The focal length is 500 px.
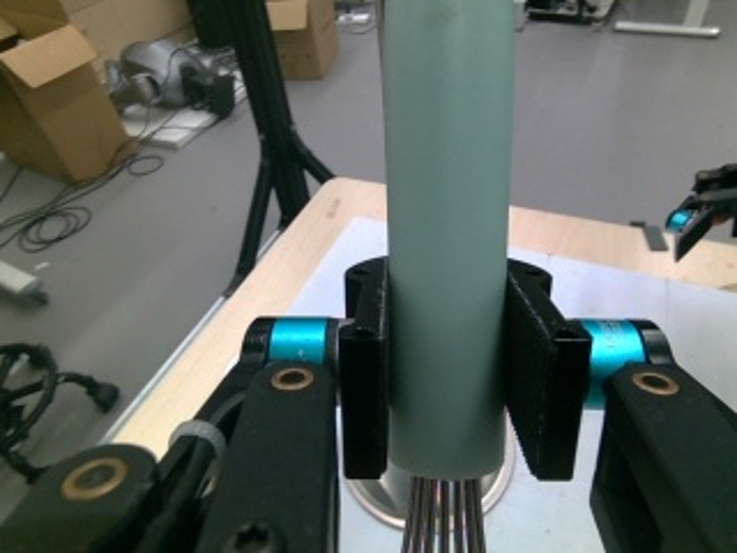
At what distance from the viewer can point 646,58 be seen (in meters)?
2.30

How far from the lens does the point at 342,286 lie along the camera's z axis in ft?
1.88

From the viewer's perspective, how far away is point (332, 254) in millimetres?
614

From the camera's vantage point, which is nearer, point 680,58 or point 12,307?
point 12,307

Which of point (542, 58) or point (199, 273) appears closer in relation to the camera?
point (199, 273)

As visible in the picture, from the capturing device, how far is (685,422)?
5.8 cm

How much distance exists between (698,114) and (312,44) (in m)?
1.68

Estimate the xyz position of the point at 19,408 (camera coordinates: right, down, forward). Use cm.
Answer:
(-81.7, 31.1, 120.7)

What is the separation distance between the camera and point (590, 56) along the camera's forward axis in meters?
2.36

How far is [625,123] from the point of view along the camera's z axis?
190.9cm

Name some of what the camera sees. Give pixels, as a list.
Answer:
- teal handle [447, 217]

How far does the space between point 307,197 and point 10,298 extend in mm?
960

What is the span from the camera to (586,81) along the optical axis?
2.18m

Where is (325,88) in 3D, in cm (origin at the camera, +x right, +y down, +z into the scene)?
(-20.4, -91.0, 243.2)

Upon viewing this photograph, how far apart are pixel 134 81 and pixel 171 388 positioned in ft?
6.70

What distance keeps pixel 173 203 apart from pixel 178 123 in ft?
1.77

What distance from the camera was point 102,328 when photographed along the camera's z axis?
4.751 ft

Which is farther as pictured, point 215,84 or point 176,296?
point 215,84
